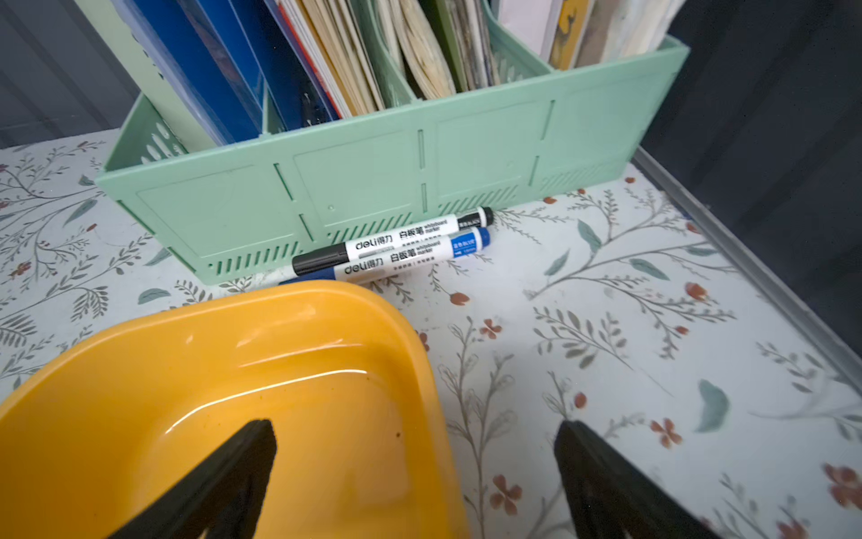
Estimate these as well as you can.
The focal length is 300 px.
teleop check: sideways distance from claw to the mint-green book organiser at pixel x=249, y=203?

left 4.0 inches

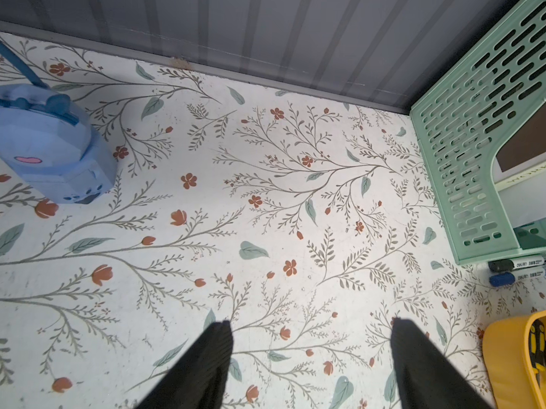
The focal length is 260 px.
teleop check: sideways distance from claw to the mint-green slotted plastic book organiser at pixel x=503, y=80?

right 9.4 inches

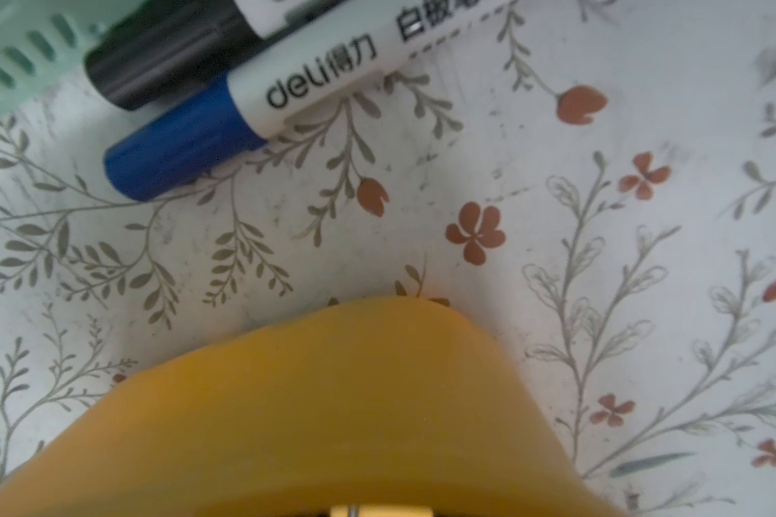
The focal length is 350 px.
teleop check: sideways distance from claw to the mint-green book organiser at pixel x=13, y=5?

left 2.6 inches

